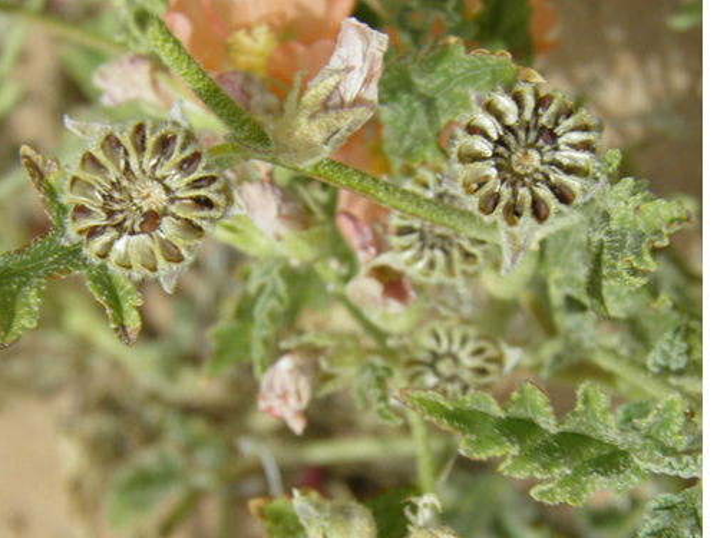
The distance from the orange flower at <266, 7> to the hairy leaf at <567, 441> is 3.3 cm.
The estimated depth of the seed capsule at <145, 197> from the camera is 6.4 cm.
Along the camera's viewing axis, the hairy leaf at <567, 441> is 7.1 cm out.
The width of the hairy leaf at <567, 441> is 0.6 cm.
